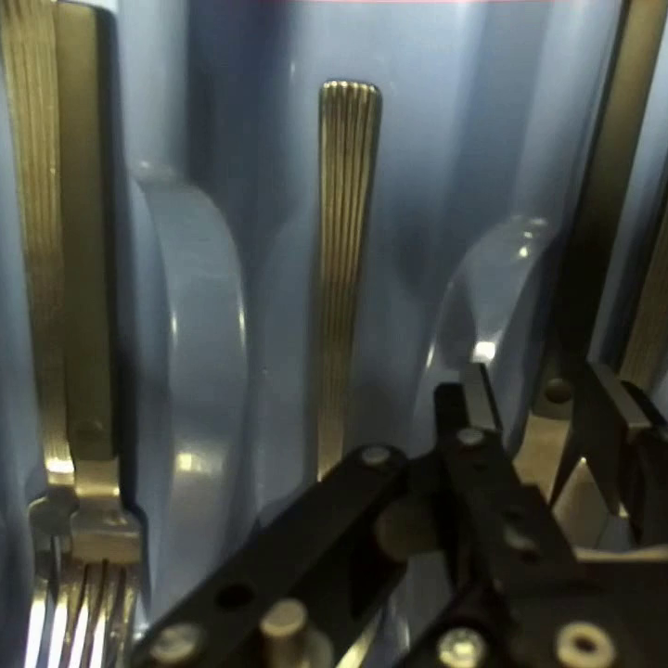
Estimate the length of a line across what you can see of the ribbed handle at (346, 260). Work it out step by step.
True size ≈ 9.8 cm
Edges: (343, 446), (350, 81)
Size in the image = √((350 − 343)² + (446 − 81)²) = 365 px
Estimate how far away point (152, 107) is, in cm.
14.0
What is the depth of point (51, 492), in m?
0.185
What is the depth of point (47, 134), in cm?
14.3
